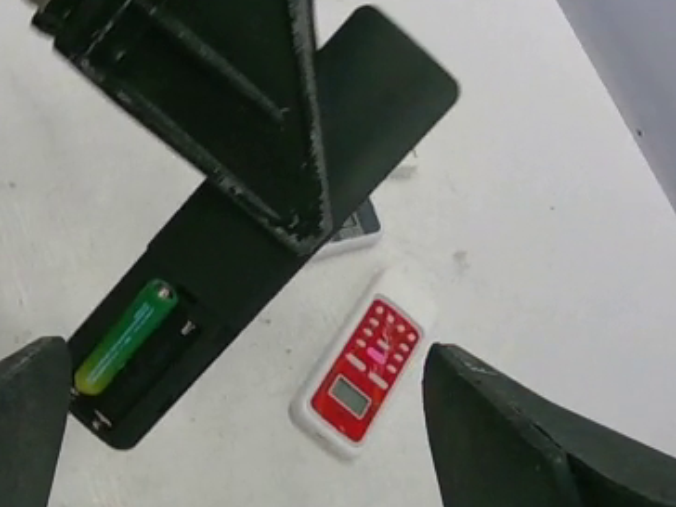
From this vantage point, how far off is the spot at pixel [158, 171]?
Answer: 48.3 centimetres
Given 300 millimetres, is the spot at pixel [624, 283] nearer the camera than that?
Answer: no
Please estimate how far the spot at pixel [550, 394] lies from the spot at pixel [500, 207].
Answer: 15.4 centimetres
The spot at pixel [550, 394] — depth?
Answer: 56.5 centimetres
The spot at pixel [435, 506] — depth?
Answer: 48.6 centimetres
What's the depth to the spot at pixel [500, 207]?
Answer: 61.2 centimetres
